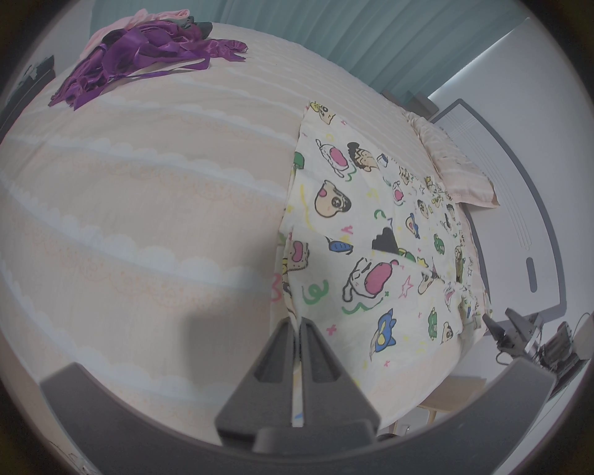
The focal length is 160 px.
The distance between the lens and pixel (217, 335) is 8.2 cm.
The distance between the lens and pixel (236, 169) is 12.5 cm.
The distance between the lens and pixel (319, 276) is 10.5 cm.
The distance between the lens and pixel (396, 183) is 24.8 cm.
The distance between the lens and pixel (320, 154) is 18.0 cm.
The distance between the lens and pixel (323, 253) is 11.1 cm.
